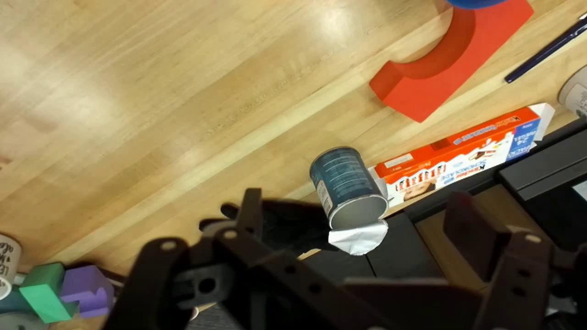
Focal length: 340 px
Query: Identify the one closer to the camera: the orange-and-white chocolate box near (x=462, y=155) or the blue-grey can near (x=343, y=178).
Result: It looks like the blue-grey can is nearer.
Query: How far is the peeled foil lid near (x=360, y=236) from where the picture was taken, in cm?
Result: I'd say 42.5 cm.
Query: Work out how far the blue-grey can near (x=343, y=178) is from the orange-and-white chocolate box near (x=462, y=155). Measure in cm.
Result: That's roughly 20.1 cm.
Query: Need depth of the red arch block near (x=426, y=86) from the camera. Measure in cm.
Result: 35.4 cm or so.
